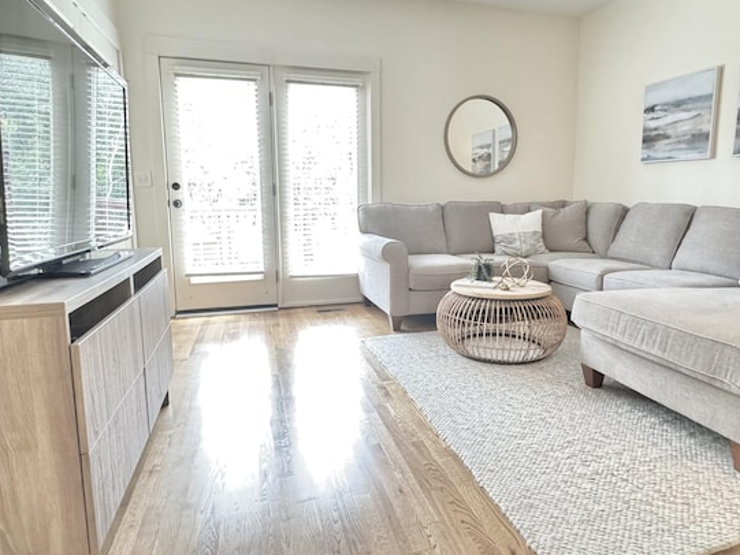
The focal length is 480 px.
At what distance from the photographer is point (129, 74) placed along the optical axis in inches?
137

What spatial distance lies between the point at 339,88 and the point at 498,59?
149 centimetres

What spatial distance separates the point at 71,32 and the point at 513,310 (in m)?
2.18

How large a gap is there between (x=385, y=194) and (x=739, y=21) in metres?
2.69

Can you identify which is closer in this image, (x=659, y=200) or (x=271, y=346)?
(x=271, y=346)

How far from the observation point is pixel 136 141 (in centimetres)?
355

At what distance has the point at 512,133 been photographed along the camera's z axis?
4386 millimetres

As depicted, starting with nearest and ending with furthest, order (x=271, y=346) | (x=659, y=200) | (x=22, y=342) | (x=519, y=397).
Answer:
(x=22, y=342) < (x=519, y=397) < (x=271, y=346) < (x=659, y=200)

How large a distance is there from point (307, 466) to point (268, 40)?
3.19m

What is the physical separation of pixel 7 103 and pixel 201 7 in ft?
9.44

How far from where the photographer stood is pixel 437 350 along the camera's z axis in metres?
2.85

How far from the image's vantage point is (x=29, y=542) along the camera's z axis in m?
1.13

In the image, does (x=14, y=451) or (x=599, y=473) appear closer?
(x=14, y=451)

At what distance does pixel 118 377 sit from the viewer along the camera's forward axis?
1399 millimetres

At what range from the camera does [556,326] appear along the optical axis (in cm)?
255

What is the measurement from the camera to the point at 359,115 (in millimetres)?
3988

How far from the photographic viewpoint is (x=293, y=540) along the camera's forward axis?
53.5 inches

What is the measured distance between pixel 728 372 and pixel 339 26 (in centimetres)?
353

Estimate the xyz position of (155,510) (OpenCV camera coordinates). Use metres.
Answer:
(-0.65, 0.71, 1.51)

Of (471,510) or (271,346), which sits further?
(271,346)

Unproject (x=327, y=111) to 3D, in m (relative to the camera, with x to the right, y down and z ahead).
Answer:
(-0.34, -1.35, 3.91)

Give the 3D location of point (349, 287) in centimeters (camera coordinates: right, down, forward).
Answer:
(-17, 9, 416)

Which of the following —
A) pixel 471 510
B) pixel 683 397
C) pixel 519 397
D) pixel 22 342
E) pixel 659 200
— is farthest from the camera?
pixel 659 200
